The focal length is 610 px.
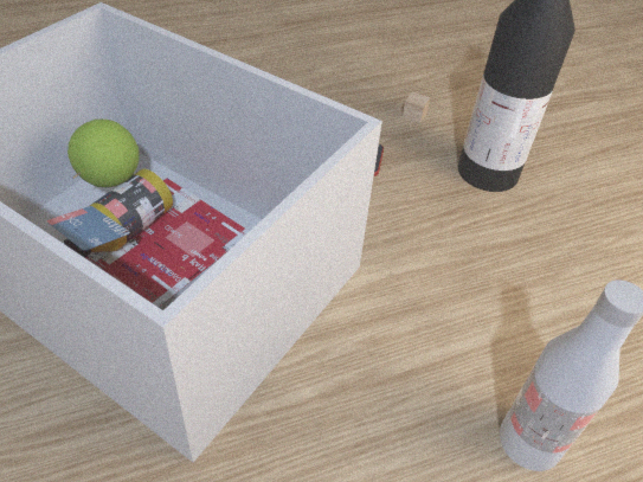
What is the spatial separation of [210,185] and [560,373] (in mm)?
502

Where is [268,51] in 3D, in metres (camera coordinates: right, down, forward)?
(-0.097, -0.345, 1.089)

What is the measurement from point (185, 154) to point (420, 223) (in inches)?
12.91

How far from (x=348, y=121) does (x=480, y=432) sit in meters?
0.34

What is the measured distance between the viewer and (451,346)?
0.68 meters

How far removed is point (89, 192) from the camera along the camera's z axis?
81.1 cm

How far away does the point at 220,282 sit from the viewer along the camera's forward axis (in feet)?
1.50

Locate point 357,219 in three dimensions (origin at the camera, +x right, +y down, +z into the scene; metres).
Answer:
(0.038, -0.024, 0.663)

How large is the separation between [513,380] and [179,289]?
0.38 metres

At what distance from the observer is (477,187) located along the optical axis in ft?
2.83

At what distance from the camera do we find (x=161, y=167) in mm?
853

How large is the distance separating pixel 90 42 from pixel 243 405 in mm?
474

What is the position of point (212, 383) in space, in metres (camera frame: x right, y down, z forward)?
(-0.095, 0.123, 0.531)

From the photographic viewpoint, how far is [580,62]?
1.12m

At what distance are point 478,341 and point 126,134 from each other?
1.535 ft

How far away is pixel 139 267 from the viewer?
0.71 m

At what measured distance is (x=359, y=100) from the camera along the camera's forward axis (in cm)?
99.9

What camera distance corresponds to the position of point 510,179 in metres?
0.85
